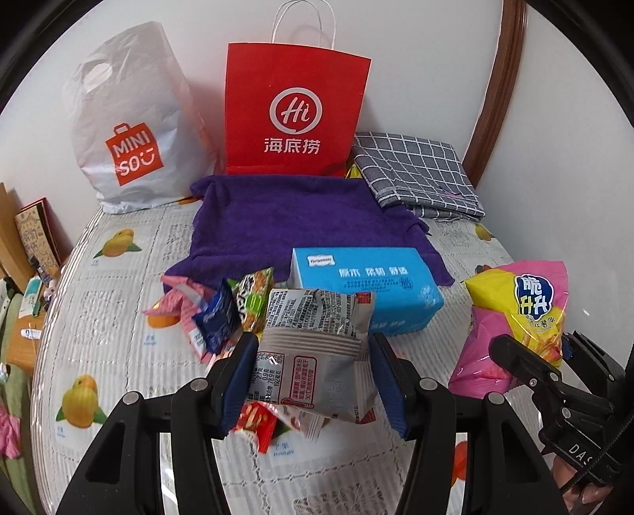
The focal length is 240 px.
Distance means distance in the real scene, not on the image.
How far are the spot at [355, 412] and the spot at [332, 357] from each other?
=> Around 2.8 centimeters
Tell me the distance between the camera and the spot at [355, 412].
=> Around 9.3 centimeters
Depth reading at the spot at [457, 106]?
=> Around 46.6 centimeters
